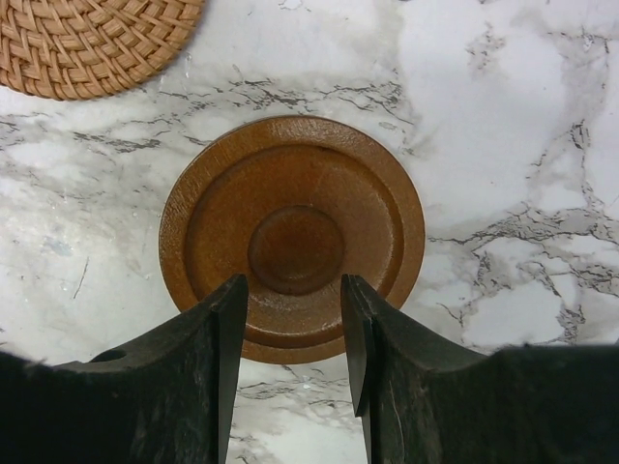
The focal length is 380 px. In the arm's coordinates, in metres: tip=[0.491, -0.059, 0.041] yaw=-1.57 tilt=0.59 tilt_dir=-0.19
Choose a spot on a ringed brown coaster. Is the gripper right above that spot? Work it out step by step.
Ringed brown coaster: pixel (295, 202)
Spot straight below the gripper: (290, 266)
Error right in the picture ≈ 0.002 m
Error up in the picture ≈ 0.029 m
Picture right, in the arm's axes = (cos(yaw), sin(yaw)) = (cos(-1.57), sin(-1.57)) = (0.001, -1.000)
Picture up, in the arm's axes = (-sin(yaw), cos(yaw)) = (1.000, 0.001)
Move = error right · picture right + error up · picture up = 0.002 · (0.001, -1.000) + 0.029 · (1.000, 0.001) = (0.029, -0.002) m
Goal = tip + move = (0.491, -0.059) + (0.029, -0.002) = (0.520, -0.061) m
Distance to move = √(0.029² + (-0.002)²) = 0.029 m
Lined up (within 0.02 m)? 0.029 ≥ 0.02, so no
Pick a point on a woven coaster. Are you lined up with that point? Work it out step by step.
Woven coaster: pixel (65, 48)
Spot straight below the gripper: (290, 266)
Error right in the picture ≈ -0.074 m
Error up in the picture ≈ 0.084 m
Picture right, in the arm's axes = (cos(yaw), sin(yaw)) = (cos(-1.57), sin(-1.57)) = (0.001, -1.000)
Picture up, in the arm's axes = (-sin(yaw), cos(yaw)) = (1.000, 0.001)
Move = error right · picture right + error up · picture up = -0.074 · (0.001, -1.000) + 0.084 · (1.000, 0.001) = (0.084, 0.074) m
Goal = tip + move = (0.491, -0.059) + (0.084, 0.074) = (0.575, 0.015) m
Distance to move = √(0.084² + 0.074²) = 0.112 m
Lined up (within 0.02 m)? 0.112 ≥ 0.02, so no
